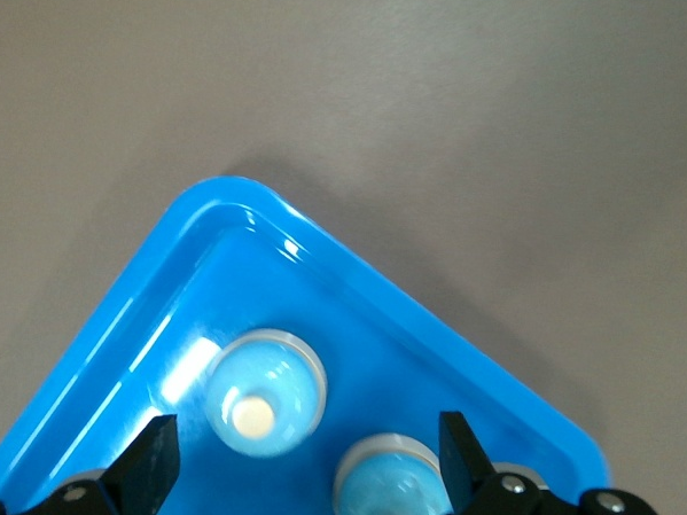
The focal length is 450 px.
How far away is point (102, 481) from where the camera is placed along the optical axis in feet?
0.374

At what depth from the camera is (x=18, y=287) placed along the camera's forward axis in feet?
0.806

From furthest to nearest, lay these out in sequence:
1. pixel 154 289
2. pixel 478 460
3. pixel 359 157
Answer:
pixel 359 157 > pixel 154 289 > pixel 478 460

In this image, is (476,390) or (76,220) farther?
(76,220)

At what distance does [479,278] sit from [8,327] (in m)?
0.267

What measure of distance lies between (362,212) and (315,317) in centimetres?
6.2

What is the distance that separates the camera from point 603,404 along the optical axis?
9.72 inches

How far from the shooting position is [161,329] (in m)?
0.243

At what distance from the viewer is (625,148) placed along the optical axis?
0.233 m

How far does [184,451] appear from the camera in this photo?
251 millimetres

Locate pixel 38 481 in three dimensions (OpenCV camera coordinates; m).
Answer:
(-0.170, 0.125, 0.242)

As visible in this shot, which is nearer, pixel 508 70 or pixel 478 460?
pixel 478 460

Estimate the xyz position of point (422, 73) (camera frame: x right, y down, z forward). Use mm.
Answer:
(41, -96, 232)

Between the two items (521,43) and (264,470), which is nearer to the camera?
(521,43)

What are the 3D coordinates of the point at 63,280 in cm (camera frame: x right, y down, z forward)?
(-15.7, 1.3, 24.5)

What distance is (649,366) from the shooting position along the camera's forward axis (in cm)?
24.4

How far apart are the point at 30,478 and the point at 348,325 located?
19.0cm

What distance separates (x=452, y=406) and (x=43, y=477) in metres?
0.233

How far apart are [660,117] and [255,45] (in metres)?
0.215

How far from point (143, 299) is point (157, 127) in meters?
0.093

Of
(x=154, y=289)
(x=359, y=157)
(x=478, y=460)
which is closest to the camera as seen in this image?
(x=478, y=460)

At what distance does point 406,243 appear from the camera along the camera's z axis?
0.240m

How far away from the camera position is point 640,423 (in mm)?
247
